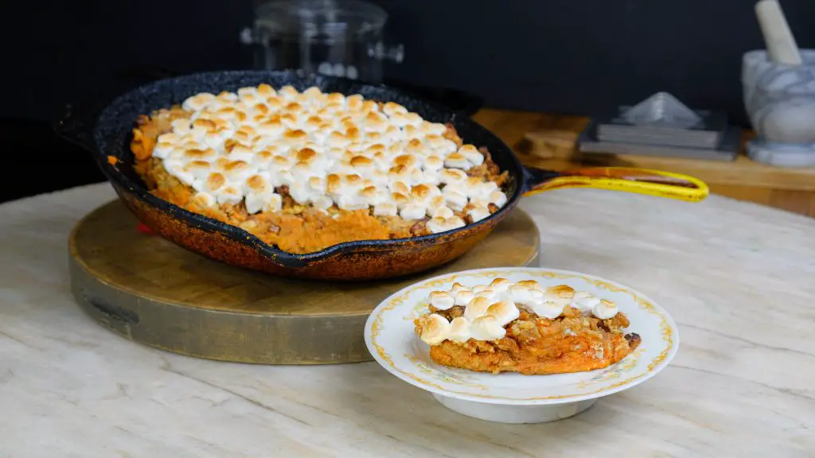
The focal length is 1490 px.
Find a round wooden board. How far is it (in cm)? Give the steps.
Position in the image: (241, 298)
Edges: (72, 289), (535, 262)
Span in pixels = sqrt((535 - 72)^2 + (289 - 262)^2) = 464 px
Physical span ≈ 34.1 cm
Depth = focal length * physical span / span in pixels = 1490 * 34.1 / 464 = 109.5 cm
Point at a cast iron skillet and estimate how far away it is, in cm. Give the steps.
Position in the image: (336, 257)
Edges: (57, 130), (703, 198)
Span in pixels = sqrt((703 - 57)^2 + (198 - 130)^2) = 650 px
Physical span ≈ 49.7 cm
Depth = focal length * physical span / span in pixels = 1490 * 49.7 / 650 = 113.9 cm
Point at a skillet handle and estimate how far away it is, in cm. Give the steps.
Position in the image: (618, 182)
Edges: (525, 176), (707, 187)
Span in pixels = sqrt((707 - 525)^2 + (187 - 176)^2) = 182 px
Physical span ≈ 14.2 cm
Depth = focal length * physical span / span in pixels = 1490 * 14.2 / 182 = 116.3 cm
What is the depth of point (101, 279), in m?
1.11
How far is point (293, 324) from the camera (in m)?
1.05
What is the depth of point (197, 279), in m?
1.12
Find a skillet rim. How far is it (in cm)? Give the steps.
Position in the image: (255, 239)
Edges: (92, 152), (522, 191)
Span in pixels = sqrt((522 - 92)^2 + (191 - 152)^2) = 432 px
Physical span ≈ 31.0 cm
Depth = focal length * physical span / span in pixels = 1490 * 31.0 / 432 = 106.9 cm
